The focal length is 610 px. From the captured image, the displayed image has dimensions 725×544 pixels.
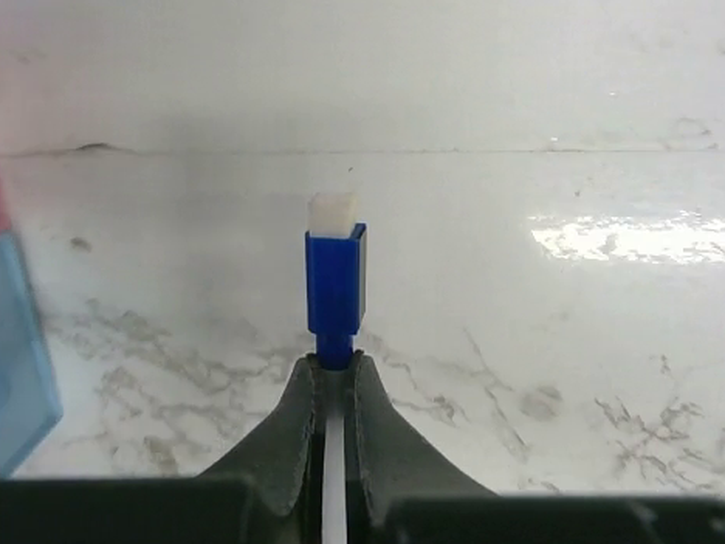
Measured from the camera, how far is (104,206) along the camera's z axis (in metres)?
0.188

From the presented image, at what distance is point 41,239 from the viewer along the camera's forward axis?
0.638 ft

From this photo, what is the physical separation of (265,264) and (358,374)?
0.231ft

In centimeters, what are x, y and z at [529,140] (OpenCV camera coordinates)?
(4.5, -3.5, 16.7)

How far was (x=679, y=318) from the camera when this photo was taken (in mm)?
178

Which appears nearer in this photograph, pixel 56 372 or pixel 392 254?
pixel 392 254

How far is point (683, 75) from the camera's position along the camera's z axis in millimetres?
157

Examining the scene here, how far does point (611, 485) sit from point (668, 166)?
105mm

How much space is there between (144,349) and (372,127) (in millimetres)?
107

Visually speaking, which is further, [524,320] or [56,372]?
[56,372]

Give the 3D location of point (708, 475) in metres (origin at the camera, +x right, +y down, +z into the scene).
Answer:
(0.111, 0.065, 0.194)

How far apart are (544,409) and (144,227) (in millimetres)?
139

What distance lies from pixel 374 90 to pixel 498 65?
33 mm

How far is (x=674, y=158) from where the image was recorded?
0.164 metres

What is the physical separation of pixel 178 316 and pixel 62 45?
8.7cm

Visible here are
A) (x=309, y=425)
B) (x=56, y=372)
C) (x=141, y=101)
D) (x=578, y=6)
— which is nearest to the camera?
(x=309, y=425)

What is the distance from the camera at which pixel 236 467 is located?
8.1 cm

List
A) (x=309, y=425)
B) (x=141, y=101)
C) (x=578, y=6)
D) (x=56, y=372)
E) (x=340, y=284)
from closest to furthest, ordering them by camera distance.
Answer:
1. (x=309, y=425)
2. (x=340, y=284)
3. (x=578, y=6)
4. (x=141, y=101)
5. (x=56, y=372)

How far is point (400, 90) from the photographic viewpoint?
16.6cm

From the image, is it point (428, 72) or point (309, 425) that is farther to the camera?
point (428, 72)

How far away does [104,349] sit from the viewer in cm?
20.6

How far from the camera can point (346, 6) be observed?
161mm

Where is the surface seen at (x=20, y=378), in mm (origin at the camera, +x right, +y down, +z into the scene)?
(-113, 35, 195)
